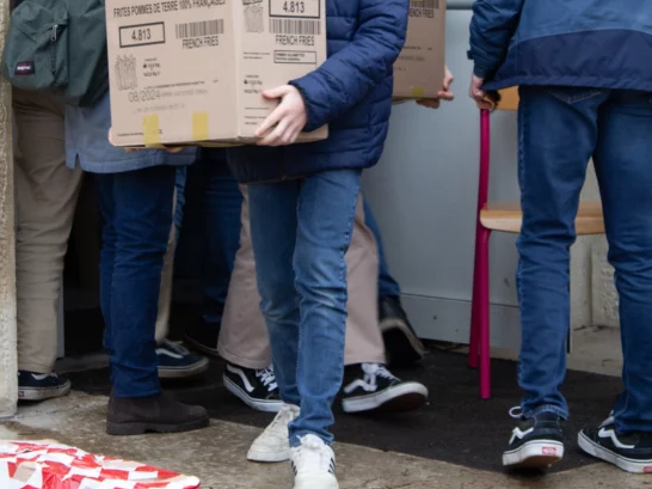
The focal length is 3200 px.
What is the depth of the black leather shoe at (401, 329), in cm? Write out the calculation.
Opposite edges: (390, 296), (408, 369)
Real size parallel to the image plane ≈ 22.8 cm
Size in the image = √((408 - 390)² + (369 - 296)²) = 75 px
Depth = focal length · real size / size in the image = 3200 · 22.8 / 75 = 972.8 cm
